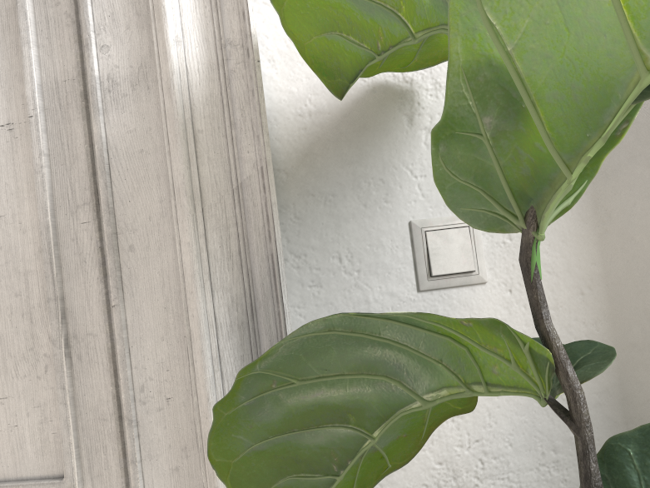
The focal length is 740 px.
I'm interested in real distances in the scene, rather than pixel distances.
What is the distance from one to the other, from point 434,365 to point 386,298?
282mm

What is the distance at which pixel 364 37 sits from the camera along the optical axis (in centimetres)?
70

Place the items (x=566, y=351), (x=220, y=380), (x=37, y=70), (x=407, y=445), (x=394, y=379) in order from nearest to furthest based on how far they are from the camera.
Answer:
(x=566, y=351) → (x=394, y=379) → (x=407, y=445) → (x=220, y=380) → (x=37, y=70)

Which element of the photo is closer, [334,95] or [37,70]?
[334,95]

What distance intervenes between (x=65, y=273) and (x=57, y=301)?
0.03 meters

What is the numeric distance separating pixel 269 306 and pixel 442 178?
0.34m

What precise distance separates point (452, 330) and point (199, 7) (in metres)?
0.50

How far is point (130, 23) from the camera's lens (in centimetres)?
84

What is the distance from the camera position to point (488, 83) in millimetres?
436

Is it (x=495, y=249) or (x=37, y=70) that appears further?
(x=37, y=70)

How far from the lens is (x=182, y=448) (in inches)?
31.8

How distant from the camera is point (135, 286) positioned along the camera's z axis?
83cm

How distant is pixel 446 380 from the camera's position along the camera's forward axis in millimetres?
536

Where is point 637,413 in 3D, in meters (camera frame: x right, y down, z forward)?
(0.36, 0.20, 0.84)

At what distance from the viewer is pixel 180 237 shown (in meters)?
0.80

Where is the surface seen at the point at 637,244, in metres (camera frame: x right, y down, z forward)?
(0.37, 0.00, 0.85)

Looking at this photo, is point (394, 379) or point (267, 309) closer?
point (394, 379)

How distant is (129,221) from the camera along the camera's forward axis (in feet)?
2.74

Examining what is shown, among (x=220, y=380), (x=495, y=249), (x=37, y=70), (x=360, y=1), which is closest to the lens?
(x=360, y=1)

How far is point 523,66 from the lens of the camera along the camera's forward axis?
412mm

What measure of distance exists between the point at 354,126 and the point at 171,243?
242 millimetres

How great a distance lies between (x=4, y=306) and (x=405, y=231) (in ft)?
1.61

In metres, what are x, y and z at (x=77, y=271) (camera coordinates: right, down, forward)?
(-0.29, 0.03, 0.88)
